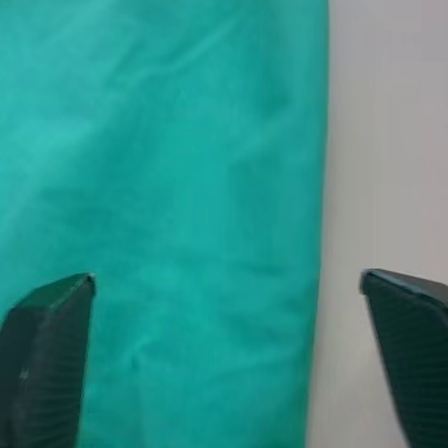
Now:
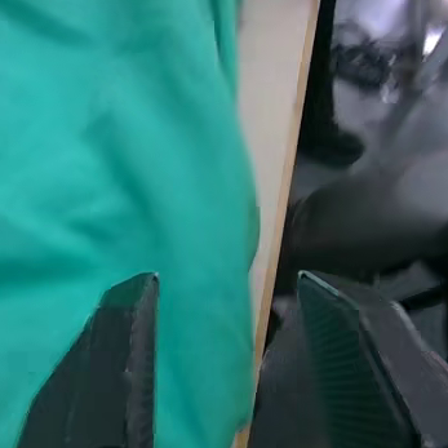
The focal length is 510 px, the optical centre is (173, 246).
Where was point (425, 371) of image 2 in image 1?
on the gripper
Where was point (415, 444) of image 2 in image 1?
on the gripper
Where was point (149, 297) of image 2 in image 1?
on the gripper
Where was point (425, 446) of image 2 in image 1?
on the gripper
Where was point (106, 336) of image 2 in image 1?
on the gripper
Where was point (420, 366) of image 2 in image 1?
on the gripper
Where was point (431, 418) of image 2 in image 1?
on the gripper
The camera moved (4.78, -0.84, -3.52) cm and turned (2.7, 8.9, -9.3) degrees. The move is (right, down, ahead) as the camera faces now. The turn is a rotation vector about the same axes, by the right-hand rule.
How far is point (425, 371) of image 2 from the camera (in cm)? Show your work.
Match in image 1: it moves with the camera, so can't triangulate
Estimated depth ≈ 6.6 cm
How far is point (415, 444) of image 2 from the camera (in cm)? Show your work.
Match in image 1: it moves with the camera, so can't triangulate
Estimated depth ≈ 5.8 cm
